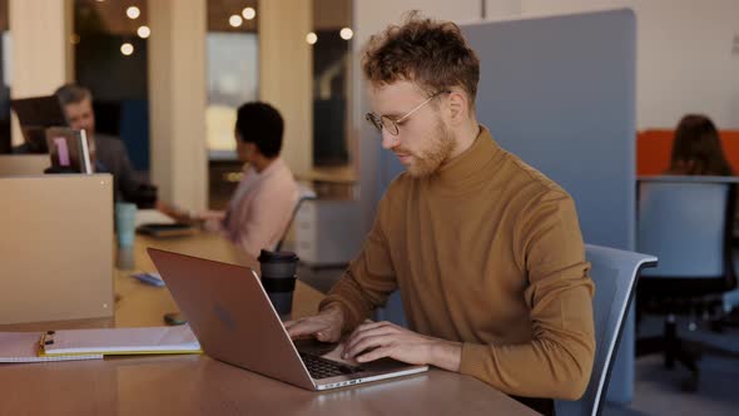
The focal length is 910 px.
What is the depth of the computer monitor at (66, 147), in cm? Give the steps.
Edges: (44, 171), (93, 171)
Real size ~ 13.7 cm
Apparent size = 93 - 44 = 49 px
Distance = focal length * real size / apparent size = 910 * 13.7 / 49 = 254.4 cm
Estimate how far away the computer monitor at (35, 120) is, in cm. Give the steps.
Edges: (38, 96), (38, 153)
Real size ~ 20.9 cm
Apparent size = 153 - 96 = 57 px
Distance = focal length * real size / apparent size = 910 * 20.9 / 57 = 333.7 cm
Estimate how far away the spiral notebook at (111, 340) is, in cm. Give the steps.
Edges: (41, 342), (197, 339)
Real size ~ 29.6 cm
Apparent size = sqrt((197 - 41)**2 + (342 - 339)**2) = 156 px
Distance = focal length * real size / apparent size = 910 * 29.6 / 156 = 172.7 cm
